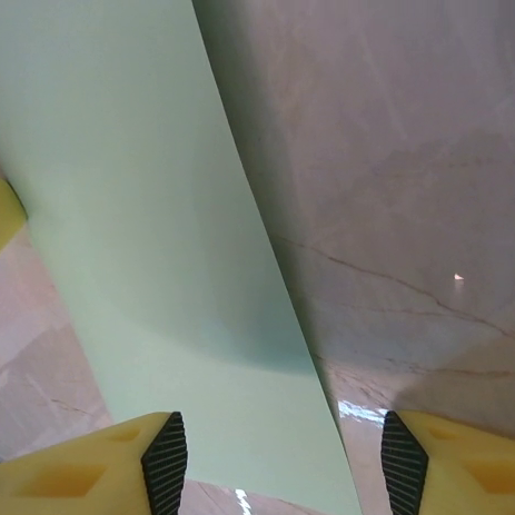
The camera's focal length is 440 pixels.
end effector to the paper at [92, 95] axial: 3.7 cm.
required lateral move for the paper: Left.
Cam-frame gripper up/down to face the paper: Up.
